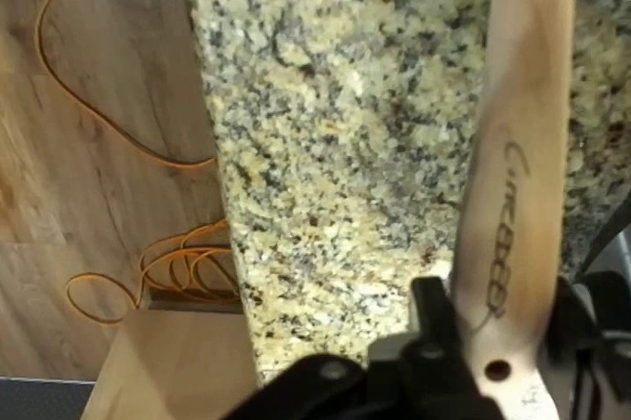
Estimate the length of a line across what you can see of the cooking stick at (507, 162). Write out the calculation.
Physical size: about 2.0 cm
Endpoints: (473, 158), (565, 170)
Apparent size = sqrt((565 - 473)^2 + (170 - 158)^2) = 93 px
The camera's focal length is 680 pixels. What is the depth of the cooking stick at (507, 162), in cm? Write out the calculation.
Distance = focal length * physical size / apparent size = 680 * 2.0 / 93 = 14.6 cm
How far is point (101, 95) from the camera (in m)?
1.382
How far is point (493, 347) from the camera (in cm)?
15.1
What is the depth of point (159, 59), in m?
1.318
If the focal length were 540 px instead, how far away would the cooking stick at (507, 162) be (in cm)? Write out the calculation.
Distance = focal length * physical size / apparent size = 540 * 2.0 / 93 = 11.6 cm
